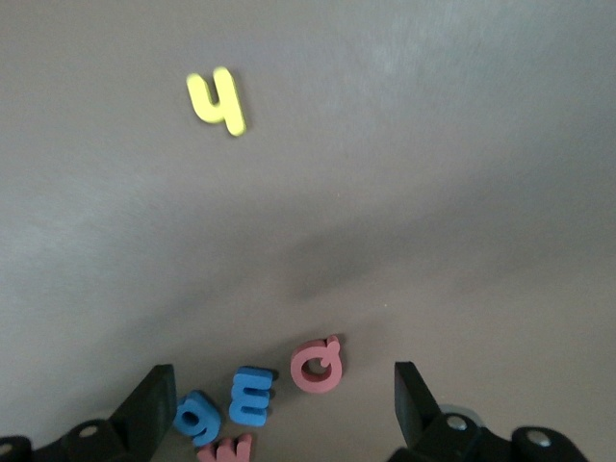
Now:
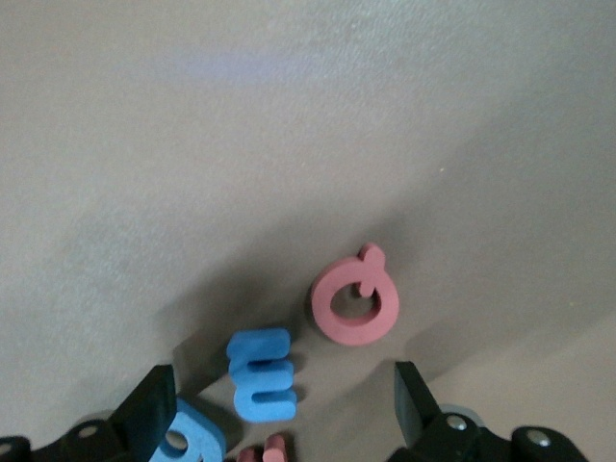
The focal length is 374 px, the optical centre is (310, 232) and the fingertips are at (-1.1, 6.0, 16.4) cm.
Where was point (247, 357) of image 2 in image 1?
[244, 384]
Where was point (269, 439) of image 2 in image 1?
[243, 435]
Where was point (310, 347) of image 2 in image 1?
[282, 387]
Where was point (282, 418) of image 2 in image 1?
[254, 424]
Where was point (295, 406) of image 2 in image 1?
[265, 419]
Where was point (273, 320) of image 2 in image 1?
[265, 365]
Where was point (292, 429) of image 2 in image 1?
[257, 432]
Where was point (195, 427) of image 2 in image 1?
[203, 411]
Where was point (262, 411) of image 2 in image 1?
[244, 418]
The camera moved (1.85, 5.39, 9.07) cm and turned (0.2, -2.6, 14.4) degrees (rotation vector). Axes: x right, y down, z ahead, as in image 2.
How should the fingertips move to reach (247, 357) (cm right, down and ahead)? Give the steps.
In image 1: (244, 384)
Lens distortion: small
Without the rotation = (244, 384) rotated by (-0.2, 2.6, -14.4) degrees = (301, 394)
Shift in x = 301 - 247 = 54 px
Pixels from centre = 301 - 310 = -9 px
Depth = (focal length × move right - pixels from centre × move ahead) / shift = (374 × 1.85 - (-9) × 9.07) / 54 = (691.9 - (-81.63)) / 54 = 773.53 / 54 = 14.3 cm
Right of the camera = (x - centre x) × depth / focal length = (247 - 310) × 14.3 / 374 = -2.4 cm
Down from the camera = (y - centre y) × depth / focal length = (357 - 232) × 14.3 / 374 = 4.8 cm
From the fingertips = (right, down, depth) - fingertips = (-2.4, 4.8, 14.3) - (-1.1, 6.0, 16.4) = (-1.3, -1.2, -2.1) cm
Between the fingers? maybe
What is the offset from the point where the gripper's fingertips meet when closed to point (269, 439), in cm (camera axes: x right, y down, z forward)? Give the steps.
In image 1: (243, 435)
Lens distortion: small
Without the rotation = (243, 435) rotated by (-0.2, 2.6, -14.4) degrees = (313, 444)
Shift in x = 313 - 269 = 44 px
Pixels from centre = 313 - 310 = 3 px
Depth = (focal length × move right - pixels from centre × move ahead) / shift = (374 × 1.85 - 3 × 9.07) / 44 = (691.9 - 27.21) / 44 = 664.69 / 44 = 15.1 cm
Right of the camera = (x - centre x) × depth / focal length = (269 - 310) × 15.1 / 374 = -1.7 cm
Down from the camera = (y - centre y) × depth / focal length = (439 - 232) × 15.1 / 374 = 8.4 cm
From the fingertips = (right, down, depth) - fingertips = (-1.7, 8.4, 15.1) - (-1.1, 6.0, 16.4) = (-0.6, 2.4, -1.3) cm
Between the fingers? no
